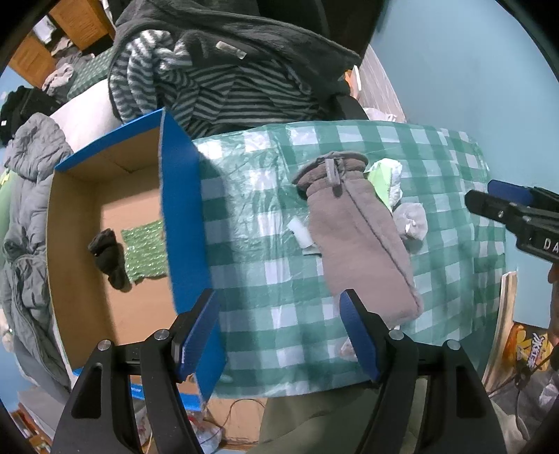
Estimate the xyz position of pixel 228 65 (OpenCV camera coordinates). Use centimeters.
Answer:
(-10.4, -35.7, 33.8)

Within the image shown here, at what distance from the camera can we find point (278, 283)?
10.29 inches

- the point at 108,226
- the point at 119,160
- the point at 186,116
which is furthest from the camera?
the point at 186,116

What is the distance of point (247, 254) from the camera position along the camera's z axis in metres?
0.265

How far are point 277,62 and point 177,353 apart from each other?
0.475 meters

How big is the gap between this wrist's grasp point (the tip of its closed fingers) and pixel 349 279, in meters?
0.118

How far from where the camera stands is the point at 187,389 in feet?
0.792

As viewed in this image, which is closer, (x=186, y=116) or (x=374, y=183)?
(x=374, y=183)

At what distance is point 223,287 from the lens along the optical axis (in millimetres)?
262

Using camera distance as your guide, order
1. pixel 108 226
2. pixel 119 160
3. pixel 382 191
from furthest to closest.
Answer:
1. pixel 108 226
2. pixel 119 160
3. pixel 382 191

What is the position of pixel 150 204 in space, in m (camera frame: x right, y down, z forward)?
(-0.188, -0.045, 0.272)

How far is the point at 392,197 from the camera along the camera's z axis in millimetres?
227

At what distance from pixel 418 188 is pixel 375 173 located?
4.70 inches

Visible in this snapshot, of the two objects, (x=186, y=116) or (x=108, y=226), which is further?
(x=186, y=116)

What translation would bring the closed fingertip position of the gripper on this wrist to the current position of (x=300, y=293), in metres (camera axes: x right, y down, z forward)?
(0.028, 0.038, 0.129)

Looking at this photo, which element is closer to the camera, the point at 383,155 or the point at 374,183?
the point at 374,183

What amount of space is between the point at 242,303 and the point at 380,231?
184 mm

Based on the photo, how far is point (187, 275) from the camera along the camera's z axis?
0.188 meters

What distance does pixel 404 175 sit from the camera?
273 millimetres

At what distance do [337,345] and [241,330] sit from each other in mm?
128

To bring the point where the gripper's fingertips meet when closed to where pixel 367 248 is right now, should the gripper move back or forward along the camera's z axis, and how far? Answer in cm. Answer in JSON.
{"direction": "forward", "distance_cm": 8.1}

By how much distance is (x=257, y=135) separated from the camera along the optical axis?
0.280 meters

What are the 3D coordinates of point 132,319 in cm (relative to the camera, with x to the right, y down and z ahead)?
(-22.5, 13.0, 25.6)

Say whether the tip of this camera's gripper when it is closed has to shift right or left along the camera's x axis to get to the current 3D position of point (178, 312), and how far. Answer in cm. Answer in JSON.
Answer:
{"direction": "left", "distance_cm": 8.0}

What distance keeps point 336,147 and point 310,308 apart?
22.1 cm

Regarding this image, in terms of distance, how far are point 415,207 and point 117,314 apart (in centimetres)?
46.5

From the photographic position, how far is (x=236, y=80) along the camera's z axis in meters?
0.368
